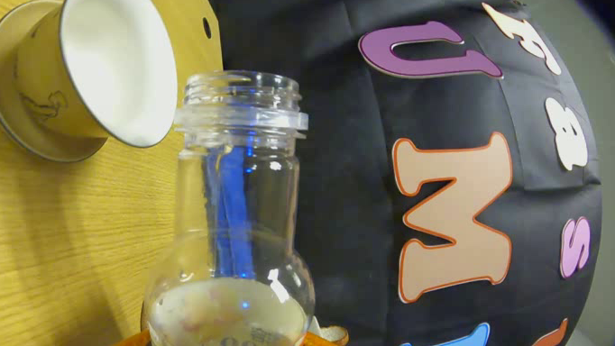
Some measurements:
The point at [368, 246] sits 561 mm from the camera.
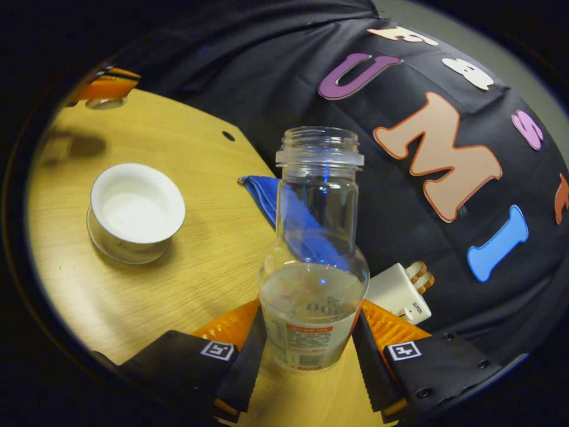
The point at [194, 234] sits 261 mm from the camera.
